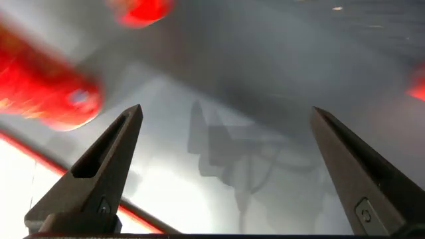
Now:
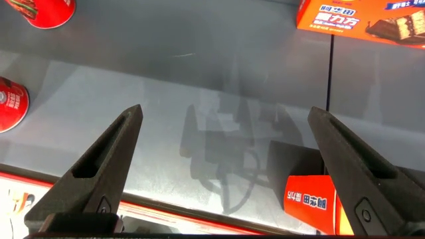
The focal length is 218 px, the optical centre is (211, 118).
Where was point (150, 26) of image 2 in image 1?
[240, 45]
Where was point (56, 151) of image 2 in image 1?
hidden
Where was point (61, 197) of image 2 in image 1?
on the gripper
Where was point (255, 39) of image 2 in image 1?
[355, 90]
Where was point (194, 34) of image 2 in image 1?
[288, 66]
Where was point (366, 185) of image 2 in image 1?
on the gripper
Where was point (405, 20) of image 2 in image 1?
out of view
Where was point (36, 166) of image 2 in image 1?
hidden
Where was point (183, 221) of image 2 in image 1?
out of view
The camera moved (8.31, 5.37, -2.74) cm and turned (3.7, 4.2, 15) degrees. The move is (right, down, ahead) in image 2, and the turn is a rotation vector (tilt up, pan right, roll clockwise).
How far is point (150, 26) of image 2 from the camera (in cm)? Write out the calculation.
Same point in image 1: (240, 45)
Lens distortion: small
Without the rotation = (240, 45) rotated by (-3.7, -4.2, -15) degrees = (206, 58)
Shift in x = 206 − 150 = 56 px
Pixels from centre = 206 − 211 = -5 px
Depth = (focal length × move right − pixels from centre × move ahead) ÷ shift = (218 × 8.31 − (-5) × (-2.74)) ÷ 56 = (1811.58 − 13.7) ÷ 56 = 1797.88 ÷ 56 = 32.1 cm
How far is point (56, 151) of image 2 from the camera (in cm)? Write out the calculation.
Same point in image 1: hidden, so can't triangulate
Estimated depth ≈ 26.6 cm
